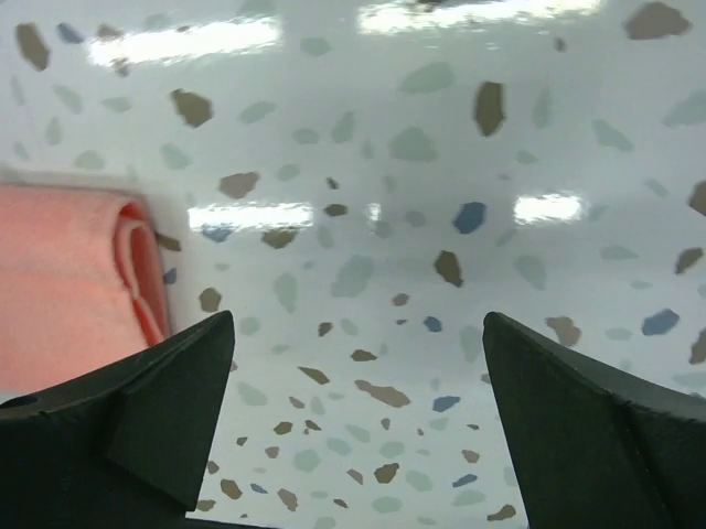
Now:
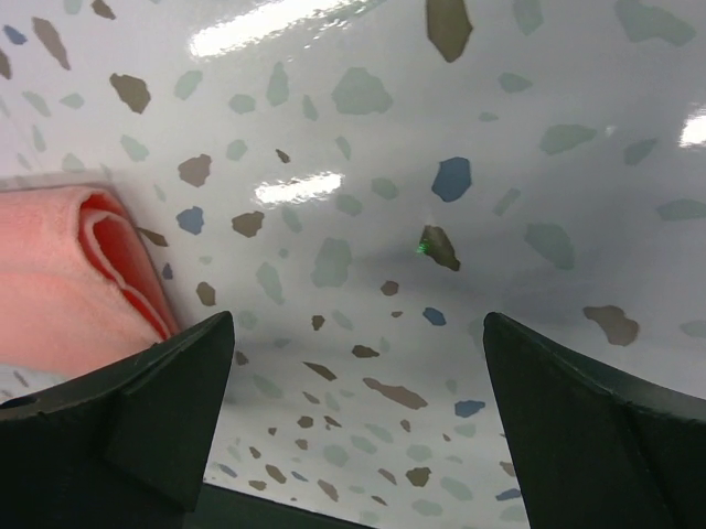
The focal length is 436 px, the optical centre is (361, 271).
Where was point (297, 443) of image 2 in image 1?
[267, 452]
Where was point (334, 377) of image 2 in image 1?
[327, 380]
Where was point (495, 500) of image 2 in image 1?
[452, 487]
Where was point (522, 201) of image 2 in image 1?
[517, 238]
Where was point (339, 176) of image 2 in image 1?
[378, 206]
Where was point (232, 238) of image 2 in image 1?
[257, 248]
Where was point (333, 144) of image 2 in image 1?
[380, 180]
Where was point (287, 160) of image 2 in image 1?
[335, 187]
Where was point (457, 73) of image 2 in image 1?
[488, 144]
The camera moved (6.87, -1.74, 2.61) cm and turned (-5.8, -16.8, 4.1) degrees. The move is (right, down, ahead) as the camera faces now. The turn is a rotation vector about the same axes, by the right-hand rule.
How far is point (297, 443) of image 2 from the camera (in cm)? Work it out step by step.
In image 1: (267, 452)
Lens distortion: small
With the camera's turn undone = (267, 452) rotated by (5.8, 16.8, -4.1) degrees = (408, 401)
Parallax in x = 408 − 297 = 111 px
Pixels from centre = 408 − 361 = 47 px
Depth = (focal length × move right − pixels from centre × move ahead) ÷ parallax = (436 × 6.87 − 47 × 2.61) ÷ 111 = (2995.32 − 122.67) ÷ 111 = 2872.65 ÷ 111 = 25.9 cm
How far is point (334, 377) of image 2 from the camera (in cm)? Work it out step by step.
In image 1: (327, 380)
Lens distortion: small
With the camera's turn undone = (327, 380) rotated by (5.8, 16.8, -4.1) degrees = (462, 333)
Parallax in x = 462 − 334 = 128 px
Pixels from centre = 462 − 361 = 101 px
Depth = (focal length × move right − pixels from centre × move ahead) ÷ parallax = (436 × 6.87 − 101 × 2.61) ÷ 128 = (2995.32 − 263.61) ÷ 128 = 2731.71 ÷ 128 = 21.3 cm
